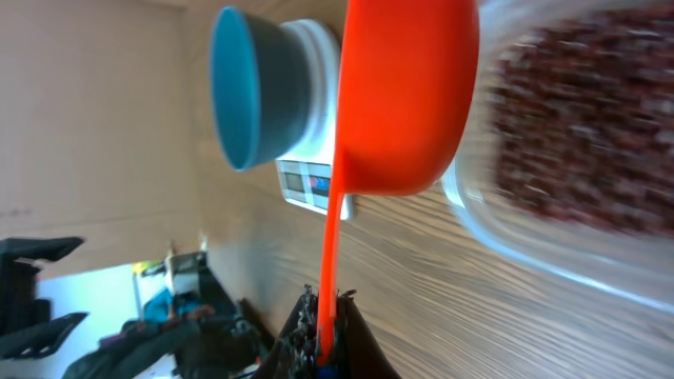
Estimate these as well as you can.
Q1. What's nearer the camera in this picture, the spot at pixel (537, 60) or the spot at pixel (582, 327)?
Options: the spot at pixel (537, 60) | the spot at pixel (582, 327)
A1. the spot at pixel (537, 60)

Q2. Let me know how far beyond the spot at pixel (437, 77) the spot at pixel (279, 33) sits along the viewing direction.
Options: 23 inches | 15 inches | 9 inches
A2. 9 inches

Q3. Is the spot at pixel (282, 164) less than 13 inches out from the lens?
Options: No | Yes
A3. No

Q4. Estimate the distance from the camera to the spot at pixel (588, 85).
Options: 20 inches | 11 inches | 6 inches
A4. 6 inches

Q5. Does the spot at pixel (650, 275) sit beyond the 10 inches mark from the camera?
Options: Yes | No
A5. No

